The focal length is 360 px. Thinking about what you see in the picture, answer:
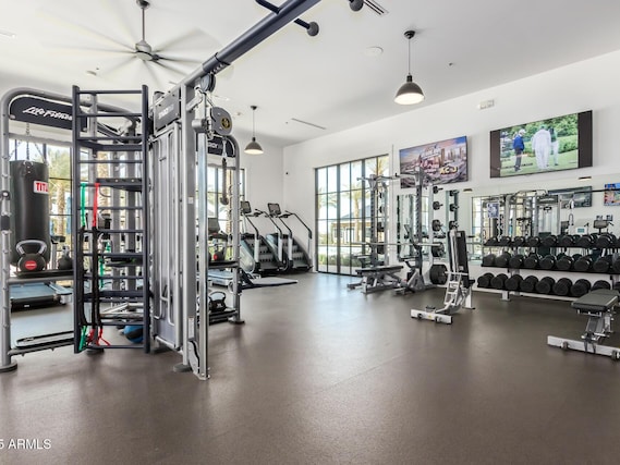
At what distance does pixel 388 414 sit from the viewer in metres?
2.27

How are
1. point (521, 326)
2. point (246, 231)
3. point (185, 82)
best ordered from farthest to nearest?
point (246, 231)
point (521, 326)
point (185, 82)

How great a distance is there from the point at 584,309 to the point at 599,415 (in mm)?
1421

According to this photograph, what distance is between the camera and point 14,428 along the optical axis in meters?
2.18

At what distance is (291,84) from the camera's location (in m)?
6.81

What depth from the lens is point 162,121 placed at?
11.0ft

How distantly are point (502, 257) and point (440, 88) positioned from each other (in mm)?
3393

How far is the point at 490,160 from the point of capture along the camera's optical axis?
688cm

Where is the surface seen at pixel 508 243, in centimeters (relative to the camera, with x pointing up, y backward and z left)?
(-18, -608, -338)

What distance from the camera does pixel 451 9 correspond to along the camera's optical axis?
440 cm

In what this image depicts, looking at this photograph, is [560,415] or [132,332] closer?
[560,415]

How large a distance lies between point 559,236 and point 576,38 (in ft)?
9.50

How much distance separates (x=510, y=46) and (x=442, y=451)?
5.67m

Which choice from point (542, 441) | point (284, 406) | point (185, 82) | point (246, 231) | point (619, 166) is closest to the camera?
point (542, 441)

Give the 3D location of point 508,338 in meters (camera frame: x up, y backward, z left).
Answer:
(-1.14, -3.86, -2.15)

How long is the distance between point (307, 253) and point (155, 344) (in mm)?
7553

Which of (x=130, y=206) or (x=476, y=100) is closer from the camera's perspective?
(x=130, y=206)

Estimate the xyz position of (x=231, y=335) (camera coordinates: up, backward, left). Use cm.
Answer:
(-116, -410, 87)

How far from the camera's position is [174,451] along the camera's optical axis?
192cm

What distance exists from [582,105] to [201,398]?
6899 millimetres

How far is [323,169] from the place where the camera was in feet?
35.6

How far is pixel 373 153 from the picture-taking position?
30.2 ft

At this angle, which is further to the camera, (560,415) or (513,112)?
(513,112)
